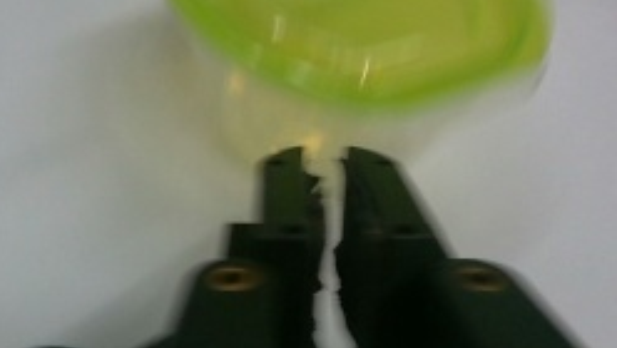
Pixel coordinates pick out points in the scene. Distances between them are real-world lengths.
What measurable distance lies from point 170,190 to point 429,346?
114 millimetres

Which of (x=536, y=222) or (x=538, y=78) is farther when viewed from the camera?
(x=538, y=78)

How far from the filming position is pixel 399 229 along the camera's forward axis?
80 mm

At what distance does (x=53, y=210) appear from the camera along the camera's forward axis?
15.5cm

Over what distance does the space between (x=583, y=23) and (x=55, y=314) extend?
26.4 centimetres

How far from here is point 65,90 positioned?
0.598ft

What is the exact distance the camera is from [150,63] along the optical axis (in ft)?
0.650

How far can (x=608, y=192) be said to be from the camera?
206 mm

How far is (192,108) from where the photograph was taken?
0.621 feet

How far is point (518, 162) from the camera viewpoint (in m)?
0.206

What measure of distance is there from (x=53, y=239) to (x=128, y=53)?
0.081m

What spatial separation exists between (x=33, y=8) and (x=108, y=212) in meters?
0.100

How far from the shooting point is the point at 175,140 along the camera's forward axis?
179mm

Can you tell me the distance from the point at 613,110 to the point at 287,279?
0.209m

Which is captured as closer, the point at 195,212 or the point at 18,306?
the point at 18,306

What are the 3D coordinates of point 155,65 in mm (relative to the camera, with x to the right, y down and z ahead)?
(-57, -40, 198)

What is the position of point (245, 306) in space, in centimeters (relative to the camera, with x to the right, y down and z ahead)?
(-0.8, 1.6, 6.5)

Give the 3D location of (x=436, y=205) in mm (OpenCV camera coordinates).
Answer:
(43, 11, 186)

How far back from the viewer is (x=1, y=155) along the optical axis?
16.2cm

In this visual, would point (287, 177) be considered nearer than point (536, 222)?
Yes

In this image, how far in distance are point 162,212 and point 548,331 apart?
0.123 meters

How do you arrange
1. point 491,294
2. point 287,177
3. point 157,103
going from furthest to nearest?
point 157,103 → point 287,177 → point 491,294

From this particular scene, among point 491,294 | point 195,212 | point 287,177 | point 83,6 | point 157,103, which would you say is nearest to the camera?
point 491,294
